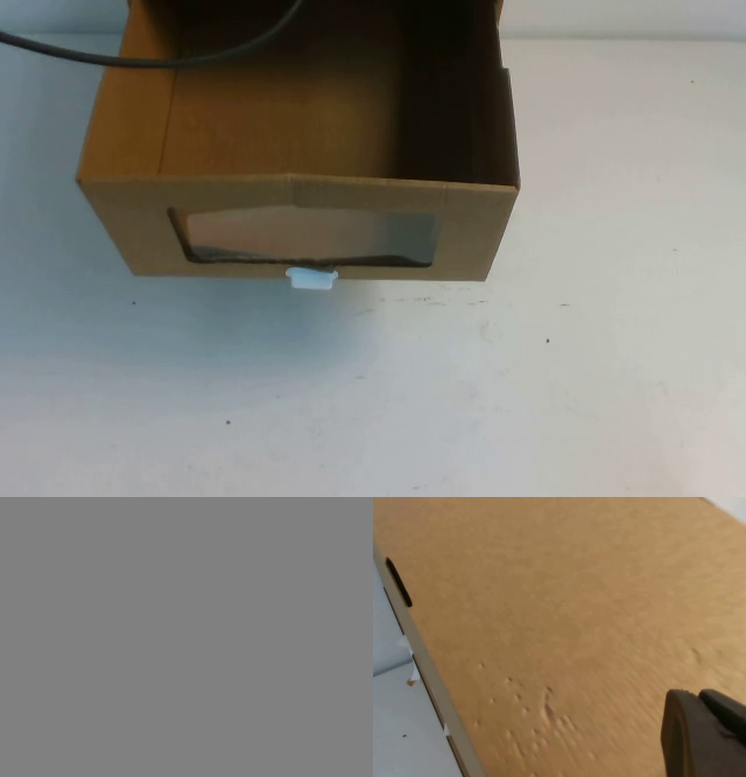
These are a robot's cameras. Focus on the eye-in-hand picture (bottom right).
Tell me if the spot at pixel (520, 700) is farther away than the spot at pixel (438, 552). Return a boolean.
False
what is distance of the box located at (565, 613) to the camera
21.3 centimetres
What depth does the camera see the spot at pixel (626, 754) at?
16.1 centimetres
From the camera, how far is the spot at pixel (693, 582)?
23.9 centimetres
